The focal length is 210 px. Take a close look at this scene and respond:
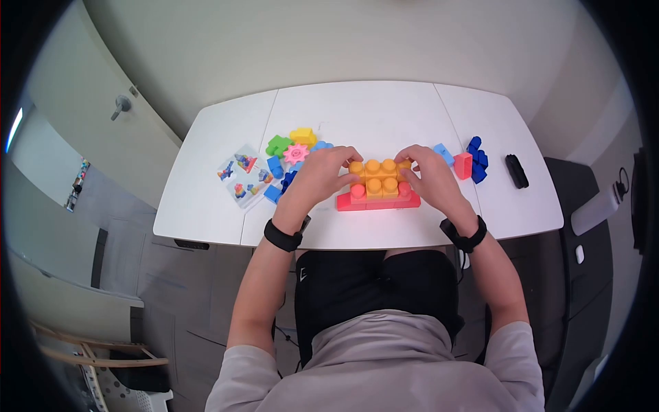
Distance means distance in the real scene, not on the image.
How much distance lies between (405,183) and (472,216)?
155mm

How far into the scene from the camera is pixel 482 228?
276 millimetres

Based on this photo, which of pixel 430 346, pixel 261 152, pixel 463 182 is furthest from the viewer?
pixel 261 152

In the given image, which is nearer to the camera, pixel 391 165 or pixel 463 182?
pixel 391 165

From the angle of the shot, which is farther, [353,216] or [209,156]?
[209,156]

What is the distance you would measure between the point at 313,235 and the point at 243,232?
0.183 metres

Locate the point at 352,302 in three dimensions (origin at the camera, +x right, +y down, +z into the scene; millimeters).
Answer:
(64, 245, 470)

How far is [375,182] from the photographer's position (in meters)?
0.404

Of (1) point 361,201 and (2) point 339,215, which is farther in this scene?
(2) point 339,215

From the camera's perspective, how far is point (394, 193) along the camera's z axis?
16.11 inches

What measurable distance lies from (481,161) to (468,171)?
0.194ft

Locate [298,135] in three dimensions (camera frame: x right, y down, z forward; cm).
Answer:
(-7.0, -16.6, 51.3)

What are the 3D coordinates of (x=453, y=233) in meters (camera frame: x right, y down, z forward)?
(0.237, 0.060, 0.338)

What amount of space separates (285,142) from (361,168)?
0.850 ft

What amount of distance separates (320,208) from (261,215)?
0.507ft

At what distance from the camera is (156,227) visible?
0.566m

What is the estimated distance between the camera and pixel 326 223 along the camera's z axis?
485mm

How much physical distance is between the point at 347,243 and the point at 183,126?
0.883 meters

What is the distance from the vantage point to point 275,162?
542 millimetres

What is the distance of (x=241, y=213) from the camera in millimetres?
527

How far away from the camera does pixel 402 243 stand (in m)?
0.481

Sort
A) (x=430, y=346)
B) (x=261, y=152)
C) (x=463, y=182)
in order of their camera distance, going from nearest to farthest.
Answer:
(x=430, y=346)
(x=463, y=182)
(x=261, y=152)

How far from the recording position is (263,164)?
1.906ft
